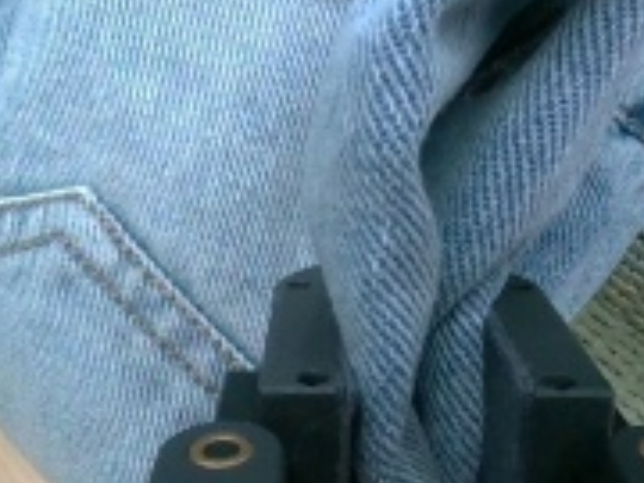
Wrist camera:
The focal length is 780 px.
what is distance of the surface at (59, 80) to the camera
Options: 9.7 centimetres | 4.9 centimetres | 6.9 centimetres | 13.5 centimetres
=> 13.5 centimetres
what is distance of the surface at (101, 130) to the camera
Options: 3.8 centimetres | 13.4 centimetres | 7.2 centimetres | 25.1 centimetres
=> 13.4 centimetres
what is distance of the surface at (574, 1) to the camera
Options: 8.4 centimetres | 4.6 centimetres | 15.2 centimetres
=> 8.4 centimetres
